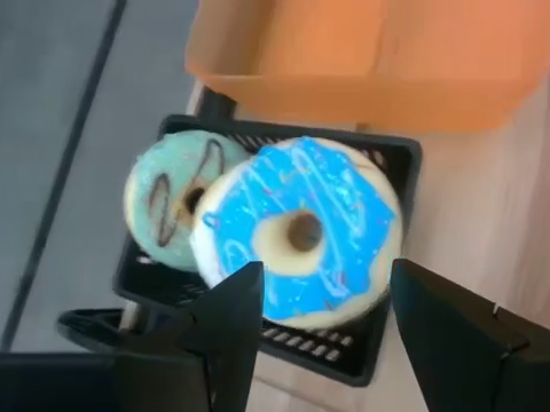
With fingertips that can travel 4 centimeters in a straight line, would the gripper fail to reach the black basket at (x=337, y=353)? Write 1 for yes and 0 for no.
1
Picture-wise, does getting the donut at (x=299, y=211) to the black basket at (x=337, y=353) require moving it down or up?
down
